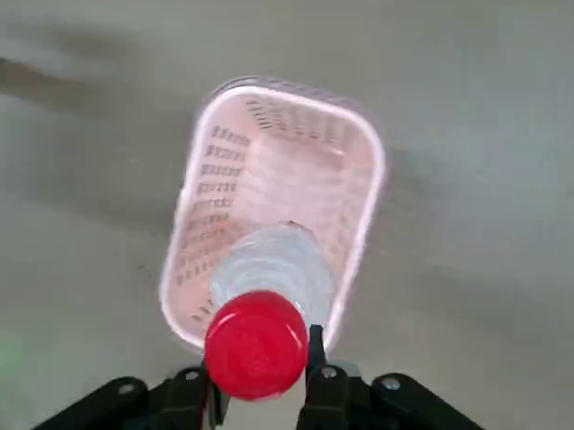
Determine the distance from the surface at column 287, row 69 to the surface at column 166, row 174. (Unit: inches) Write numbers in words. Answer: Nine inches.
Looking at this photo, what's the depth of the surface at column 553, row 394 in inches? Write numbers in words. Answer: Twenty-one inches.
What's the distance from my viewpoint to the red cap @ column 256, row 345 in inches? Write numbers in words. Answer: Four inches.
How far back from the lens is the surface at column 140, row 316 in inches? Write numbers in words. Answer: Twenty-three inches.
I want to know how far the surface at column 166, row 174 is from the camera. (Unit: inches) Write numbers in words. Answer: Twenty-two inches.
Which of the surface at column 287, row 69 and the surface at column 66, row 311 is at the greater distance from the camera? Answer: The surface at column 66, row 311.
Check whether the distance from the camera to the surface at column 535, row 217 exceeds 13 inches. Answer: Yes.
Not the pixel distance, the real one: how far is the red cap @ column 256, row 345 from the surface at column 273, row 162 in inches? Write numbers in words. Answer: Seventeen inches.
